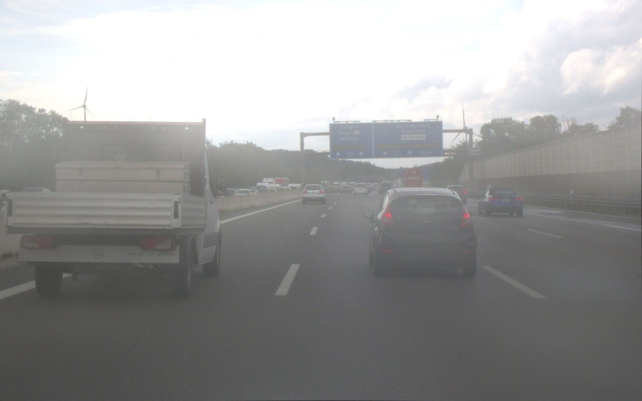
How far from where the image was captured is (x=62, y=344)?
10.8 metres

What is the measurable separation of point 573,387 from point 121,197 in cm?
676

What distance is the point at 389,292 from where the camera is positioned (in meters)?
16.2

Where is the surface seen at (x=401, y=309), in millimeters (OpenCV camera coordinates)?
(1025, 1392, 14165)

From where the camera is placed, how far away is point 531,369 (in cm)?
960

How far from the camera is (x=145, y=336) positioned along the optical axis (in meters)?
11.6

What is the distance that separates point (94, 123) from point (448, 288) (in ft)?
19.2

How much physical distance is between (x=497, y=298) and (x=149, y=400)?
846 cm

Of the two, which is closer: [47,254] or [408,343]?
[408,343]

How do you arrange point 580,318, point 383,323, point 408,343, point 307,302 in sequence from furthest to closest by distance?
point 307,302 > point 580,318 > point 383,323 > point 408,343

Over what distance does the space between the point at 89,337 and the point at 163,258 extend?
4.68 ft

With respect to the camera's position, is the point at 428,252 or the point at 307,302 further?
the point at 428,252

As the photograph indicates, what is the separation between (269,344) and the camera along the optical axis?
10.8m

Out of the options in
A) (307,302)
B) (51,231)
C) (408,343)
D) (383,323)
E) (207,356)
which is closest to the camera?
(207,356)

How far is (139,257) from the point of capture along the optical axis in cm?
1201

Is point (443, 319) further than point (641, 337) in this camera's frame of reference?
Yes

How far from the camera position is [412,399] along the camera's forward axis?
8.21m

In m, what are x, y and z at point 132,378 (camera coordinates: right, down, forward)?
(-1.44, 1.40, 8.87)

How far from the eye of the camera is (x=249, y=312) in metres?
13.5

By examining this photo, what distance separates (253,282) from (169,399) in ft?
31.6

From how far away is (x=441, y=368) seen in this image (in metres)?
9.58

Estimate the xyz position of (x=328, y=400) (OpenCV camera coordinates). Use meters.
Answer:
(0.07, 1.44, 8.10)

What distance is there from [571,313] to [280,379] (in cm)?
593
